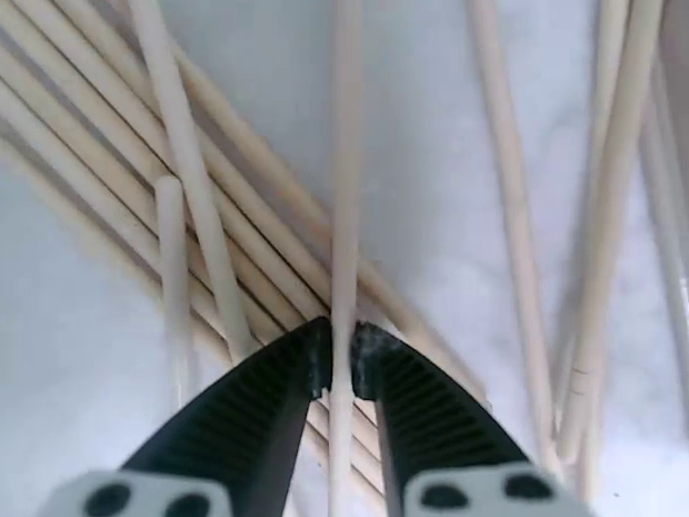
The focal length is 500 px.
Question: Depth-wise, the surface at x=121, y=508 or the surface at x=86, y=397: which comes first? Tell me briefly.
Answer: Should be the surface at x=121, y=508.

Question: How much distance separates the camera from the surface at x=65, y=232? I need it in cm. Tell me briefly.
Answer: Approximately 13.6 cm.

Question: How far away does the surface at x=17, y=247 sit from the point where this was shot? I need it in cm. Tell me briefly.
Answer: Estimated at 13.7 cm.

